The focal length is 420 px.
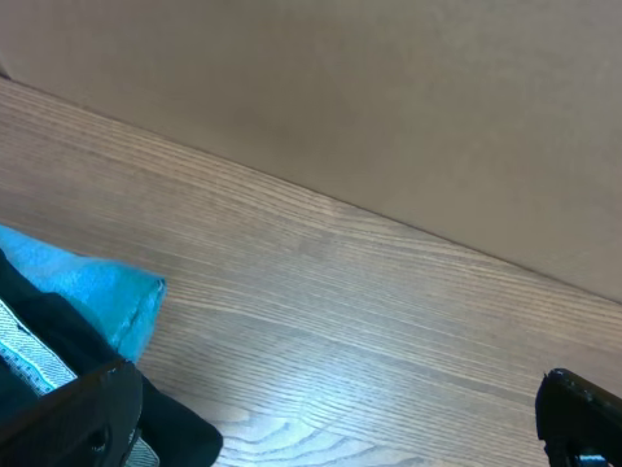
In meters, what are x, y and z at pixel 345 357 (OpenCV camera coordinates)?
(0.038, 0.134, 0.452)

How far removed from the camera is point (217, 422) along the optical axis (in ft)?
1.320

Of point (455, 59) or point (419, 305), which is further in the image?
point (419, 305)

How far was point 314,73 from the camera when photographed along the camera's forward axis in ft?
1.132

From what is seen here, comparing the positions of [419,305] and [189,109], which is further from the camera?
[419,305]

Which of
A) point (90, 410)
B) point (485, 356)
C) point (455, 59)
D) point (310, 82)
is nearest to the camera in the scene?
point (90, 410)

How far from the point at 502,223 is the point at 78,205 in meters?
0.458

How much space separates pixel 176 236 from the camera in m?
0.460

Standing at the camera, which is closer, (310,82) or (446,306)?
(310,82)

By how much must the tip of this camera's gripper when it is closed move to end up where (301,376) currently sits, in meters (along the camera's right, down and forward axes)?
(-0.016, 0.113, 0.340)

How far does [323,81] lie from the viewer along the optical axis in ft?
1.147

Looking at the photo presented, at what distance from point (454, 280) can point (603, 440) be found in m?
0.469

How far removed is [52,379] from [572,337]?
571mm

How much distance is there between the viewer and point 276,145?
451 mm

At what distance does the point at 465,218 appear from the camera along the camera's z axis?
48.0 centimetres

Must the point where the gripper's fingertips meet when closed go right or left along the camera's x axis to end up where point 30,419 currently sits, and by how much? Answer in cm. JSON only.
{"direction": "left", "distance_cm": 5.0}

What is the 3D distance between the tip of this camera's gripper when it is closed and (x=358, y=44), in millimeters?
277

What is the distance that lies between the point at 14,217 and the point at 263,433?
1.052 ft

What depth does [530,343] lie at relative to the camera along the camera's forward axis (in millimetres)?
511

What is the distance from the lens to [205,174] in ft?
1.623

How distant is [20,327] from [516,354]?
0.502 metres

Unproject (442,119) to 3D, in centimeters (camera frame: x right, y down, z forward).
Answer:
(11.3, -9.7, 35.2)

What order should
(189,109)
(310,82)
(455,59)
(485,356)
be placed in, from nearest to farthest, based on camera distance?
(455,59), (310,82), (189,109), (485,356)

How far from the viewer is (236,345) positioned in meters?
0.432

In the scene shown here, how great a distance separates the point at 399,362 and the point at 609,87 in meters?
0.328

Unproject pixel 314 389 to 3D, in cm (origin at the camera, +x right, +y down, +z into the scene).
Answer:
(0.4, 16.1, 43.3)

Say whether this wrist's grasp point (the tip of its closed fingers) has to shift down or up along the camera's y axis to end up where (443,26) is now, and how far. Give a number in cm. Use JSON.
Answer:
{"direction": "up", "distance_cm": 17.3}
